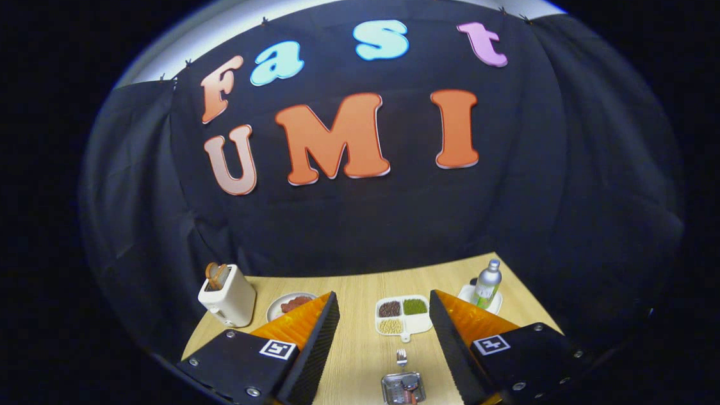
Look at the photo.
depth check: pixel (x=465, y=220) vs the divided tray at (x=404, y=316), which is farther pixel (x=465, y=220)
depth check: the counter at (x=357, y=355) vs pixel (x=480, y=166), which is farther pixel (x=480, y=166)
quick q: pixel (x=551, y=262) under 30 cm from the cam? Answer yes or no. no
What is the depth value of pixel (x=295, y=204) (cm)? 76.3 cm
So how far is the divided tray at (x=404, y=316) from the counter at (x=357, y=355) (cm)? 17.6 cm
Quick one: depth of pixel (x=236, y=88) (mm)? 583 mm
